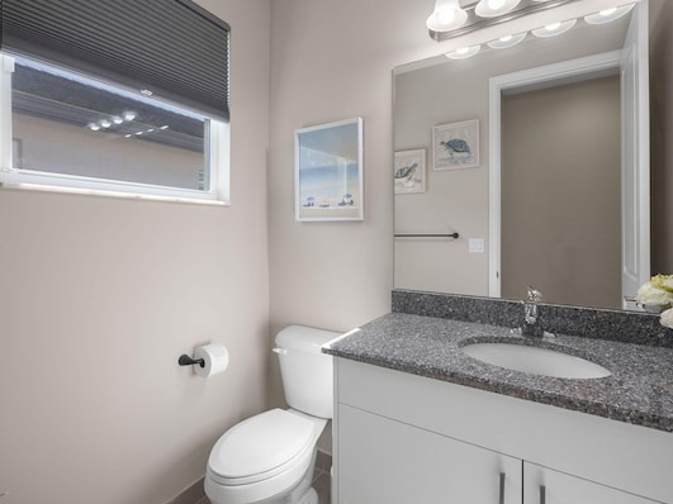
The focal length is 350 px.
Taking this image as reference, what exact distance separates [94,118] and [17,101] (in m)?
0.23

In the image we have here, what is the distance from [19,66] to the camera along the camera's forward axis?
3.72 ft

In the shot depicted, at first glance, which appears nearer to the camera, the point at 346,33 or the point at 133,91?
the point at 133,91

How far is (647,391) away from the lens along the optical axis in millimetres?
831

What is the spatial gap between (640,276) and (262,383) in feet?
5.84

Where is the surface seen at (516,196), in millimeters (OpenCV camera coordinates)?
(704, -219, 1358)

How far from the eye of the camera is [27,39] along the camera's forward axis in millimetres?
1065

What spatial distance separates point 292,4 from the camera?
185 centimetres

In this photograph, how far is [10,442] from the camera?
111cm

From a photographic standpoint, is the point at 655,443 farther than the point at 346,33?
No

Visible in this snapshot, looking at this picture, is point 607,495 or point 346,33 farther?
point 346,33

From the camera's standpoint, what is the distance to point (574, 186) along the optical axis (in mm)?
1266

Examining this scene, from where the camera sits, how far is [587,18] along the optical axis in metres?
1.18

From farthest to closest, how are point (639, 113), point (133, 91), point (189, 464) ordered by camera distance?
1. point (189, 464)
2. point (133, 91)
3. point (639, 113)

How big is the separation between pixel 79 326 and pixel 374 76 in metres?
1.59

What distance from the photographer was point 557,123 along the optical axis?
1266 mm

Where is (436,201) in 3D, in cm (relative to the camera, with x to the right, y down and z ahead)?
(43, -22, 149)

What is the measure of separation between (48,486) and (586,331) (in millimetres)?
1901

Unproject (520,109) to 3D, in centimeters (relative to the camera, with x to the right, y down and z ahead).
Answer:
(71, -55, 132)

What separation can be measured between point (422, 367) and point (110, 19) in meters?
1.65

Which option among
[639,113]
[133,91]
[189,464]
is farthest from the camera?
[189,464]

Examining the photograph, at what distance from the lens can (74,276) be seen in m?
1.22

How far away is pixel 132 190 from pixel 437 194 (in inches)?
50.4
